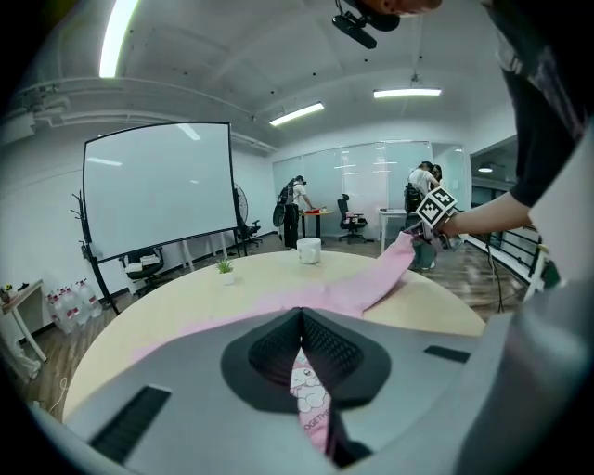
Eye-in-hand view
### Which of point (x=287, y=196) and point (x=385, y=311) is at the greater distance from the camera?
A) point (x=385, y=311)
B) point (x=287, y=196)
B)

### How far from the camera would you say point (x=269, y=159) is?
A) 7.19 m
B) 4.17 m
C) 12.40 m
B)

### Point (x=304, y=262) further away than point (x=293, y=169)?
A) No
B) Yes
A)

